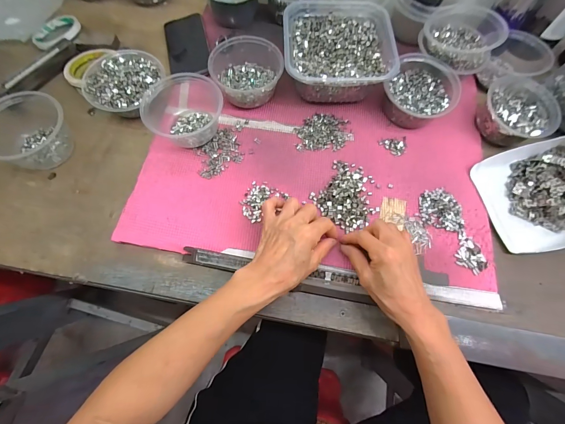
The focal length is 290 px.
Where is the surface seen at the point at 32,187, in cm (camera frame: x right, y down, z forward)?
(-36.8, -3.6, 42.6)

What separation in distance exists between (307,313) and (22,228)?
1.341 feet

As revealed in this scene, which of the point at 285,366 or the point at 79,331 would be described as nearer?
the point at 285,366

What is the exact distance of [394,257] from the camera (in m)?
0.322

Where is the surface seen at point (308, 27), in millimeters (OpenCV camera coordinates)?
(44, -310, 485)

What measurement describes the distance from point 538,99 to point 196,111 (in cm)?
56.7

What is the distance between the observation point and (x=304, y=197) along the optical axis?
430mm

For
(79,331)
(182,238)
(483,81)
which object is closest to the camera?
(182,238)

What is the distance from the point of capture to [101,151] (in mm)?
452

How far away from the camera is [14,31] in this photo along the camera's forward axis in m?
0.507

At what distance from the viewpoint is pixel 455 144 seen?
0.471m

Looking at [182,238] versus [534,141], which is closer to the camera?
[182,238]

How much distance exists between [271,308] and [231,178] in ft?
0.647

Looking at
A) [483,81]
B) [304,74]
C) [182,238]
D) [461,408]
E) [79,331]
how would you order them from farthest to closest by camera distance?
1. [79,331]
2. [483,81]
3. [304,74]
4. [182,238]
5. [461,408]

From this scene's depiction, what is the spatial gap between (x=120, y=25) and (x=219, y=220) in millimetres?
466

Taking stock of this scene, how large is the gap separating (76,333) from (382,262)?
1.108 meters

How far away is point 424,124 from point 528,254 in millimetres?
245

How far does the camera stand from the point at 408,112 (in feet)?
1.438

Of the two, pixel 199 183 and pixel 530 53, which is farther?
pixel 530 53

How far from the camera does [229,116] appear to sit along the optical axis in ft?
1.567

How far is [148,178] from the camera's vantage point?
430 mm

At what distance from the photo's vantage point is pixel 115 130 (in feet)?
1.540

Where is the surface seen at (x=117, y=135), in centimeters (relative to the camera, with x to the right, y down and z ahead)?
(-26.5, -12.4, 46.6)
